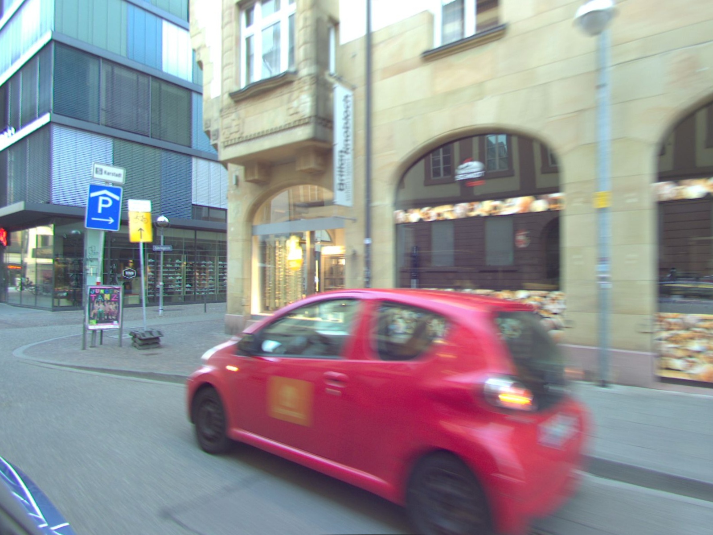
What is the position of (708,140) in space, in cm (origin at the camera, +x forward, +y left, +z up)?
(747, -614, 216)

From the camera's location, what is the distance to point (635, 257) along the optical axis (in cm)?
549

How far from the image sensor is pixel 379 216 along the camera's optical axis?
814 centimetres

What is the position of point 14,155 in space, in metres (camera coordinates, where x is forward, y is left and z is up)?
(21.85, 16.20, 5.17)

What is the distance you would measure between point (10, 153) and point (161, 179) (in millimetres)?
7411

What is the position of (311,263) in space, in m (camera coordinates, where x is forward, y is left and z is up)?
(10.00, 1.00, 0.09)

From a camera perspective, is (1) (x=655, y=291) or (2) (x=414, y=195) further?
(2) (x=414, y=195)

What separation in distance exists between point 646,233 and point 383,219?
4.14 metres

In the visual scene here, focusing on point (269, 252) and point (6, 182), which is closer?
point (269, 252)

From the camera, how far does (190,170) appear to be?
2296 centimetres

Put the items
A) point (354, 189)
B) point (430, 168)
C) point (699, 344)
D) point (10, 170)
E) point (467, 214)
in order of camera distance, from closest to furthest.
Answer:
point (699, 344)
point (467, 214)
point (354, 189)
point (430, 168)
point (10, 170)

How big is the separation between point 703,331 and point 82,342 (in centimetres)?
1153

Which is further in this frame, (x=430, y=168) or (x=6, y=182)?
(x=6, y=182)

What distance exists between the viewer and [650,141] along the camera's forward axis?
541 cm

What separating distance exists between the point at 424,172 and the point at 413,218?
2265 millimetres

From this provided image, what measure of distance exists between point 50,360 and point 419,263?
6.83 m

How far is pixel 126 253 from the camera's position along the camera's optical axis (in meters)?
35.1

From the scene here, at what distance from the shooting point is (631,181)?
18.2 ft

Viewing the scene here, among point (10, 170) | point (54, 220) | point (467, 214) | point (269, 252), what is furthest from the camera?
point (10, 170)

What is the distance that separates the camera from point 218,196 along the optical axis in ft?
79.7

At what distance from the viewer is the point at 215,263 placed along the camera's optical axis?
2973 cm

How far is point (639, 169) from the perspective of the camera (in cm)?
548

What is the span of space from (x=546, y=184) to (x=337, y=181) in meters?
5.92
